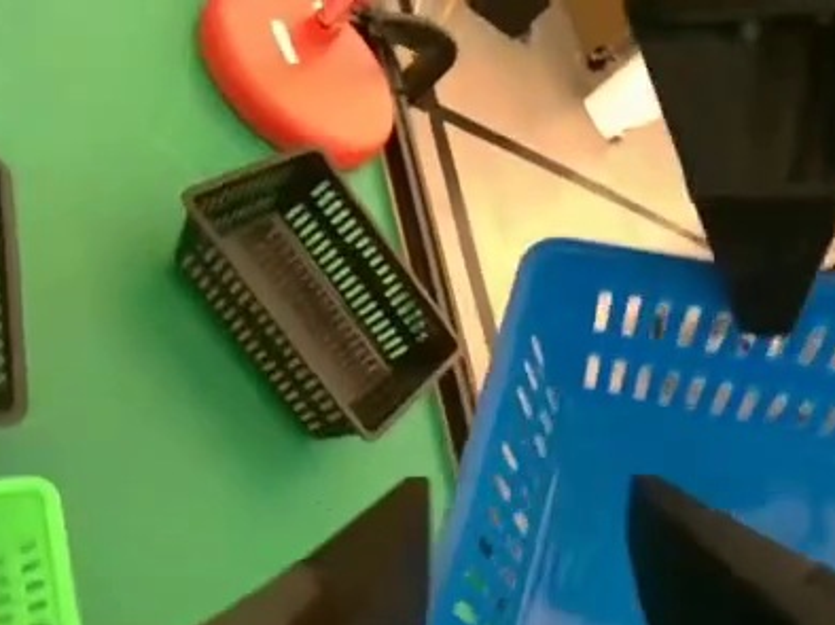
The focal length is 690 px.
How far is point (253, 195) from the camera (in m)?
0.39
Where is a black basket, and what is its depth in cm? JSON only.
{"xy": [293, 265], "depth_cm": 43.1}
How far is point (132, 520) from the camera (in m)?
0.31
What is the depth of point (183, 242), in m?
0.35
